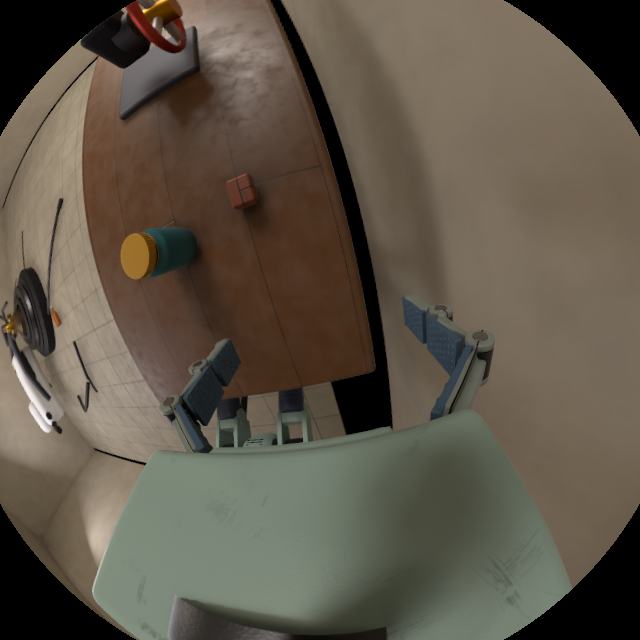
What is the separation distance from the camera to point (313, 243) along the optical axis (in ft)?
1.149

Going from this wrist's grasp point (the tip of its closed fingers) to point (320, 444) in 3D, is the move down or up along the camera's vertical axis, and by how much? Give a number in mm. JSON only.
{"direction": "down", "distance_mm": 22}

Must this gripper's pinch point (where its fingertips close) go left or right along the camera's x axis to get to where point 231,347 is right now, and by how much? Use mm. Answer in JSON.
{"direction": "left", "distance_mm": 68}

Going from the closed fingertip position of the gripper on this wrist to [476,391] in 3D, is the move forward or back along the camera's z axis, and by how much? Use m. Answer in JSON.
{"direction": "back", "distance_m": 0.099}

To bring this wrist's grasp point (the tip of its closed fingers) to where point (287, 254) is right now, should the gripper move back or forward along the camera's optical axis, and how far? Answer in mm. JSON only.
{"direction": "forward", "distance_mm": 186}

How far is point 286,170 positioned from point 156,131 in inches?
12.43

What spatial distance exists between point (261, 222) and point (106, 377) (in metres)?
2.538

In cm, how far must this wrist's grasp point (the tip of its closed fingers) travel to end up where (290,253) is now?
22.6

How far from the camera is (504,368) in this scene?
10.73 inches

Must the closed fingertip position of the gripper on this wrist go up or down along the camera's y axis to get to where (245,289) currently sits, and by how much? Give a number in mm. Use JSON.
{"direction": "up", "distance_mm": 63}

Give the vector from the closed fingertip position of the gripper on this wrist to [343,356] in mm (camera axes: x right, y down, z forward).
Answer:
(49, 62, 259)

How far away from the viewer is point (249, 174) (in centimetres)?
27.5

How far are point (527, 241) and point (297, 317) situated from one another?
38.0 cm

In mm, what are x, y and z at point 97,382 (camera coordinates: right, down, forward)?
(-2512, 706, 1536)

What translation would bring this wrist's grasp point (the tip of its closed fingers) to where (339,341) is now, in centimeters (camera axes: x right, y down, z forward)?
(3.9, 3.1, 24.7)

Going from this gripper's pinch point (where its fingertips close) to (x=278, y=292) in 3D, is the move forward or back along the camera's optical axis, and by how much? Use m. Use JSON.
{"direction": "forward", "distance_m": 0.210}

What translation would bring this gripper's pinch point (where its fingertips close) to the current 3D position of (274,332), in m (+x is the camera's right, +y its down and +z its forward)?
(-0.082, 0.014, 0.238)

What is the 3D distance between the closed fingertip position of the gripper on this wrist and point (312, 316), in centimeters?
22.8

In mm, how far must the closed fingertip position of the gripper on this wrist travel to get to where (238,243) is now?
263

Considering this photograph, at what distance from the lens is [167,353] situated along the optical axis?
0.426 metres
